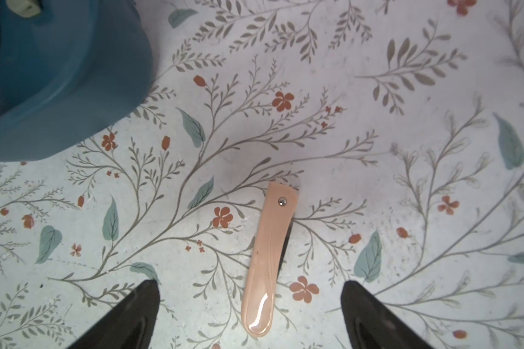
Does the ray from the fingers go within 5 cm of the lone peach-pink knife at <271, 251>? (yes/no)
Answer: yes
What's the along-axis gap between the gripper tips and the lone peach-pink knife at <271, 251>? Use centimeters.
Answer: roughly 4.1 cm
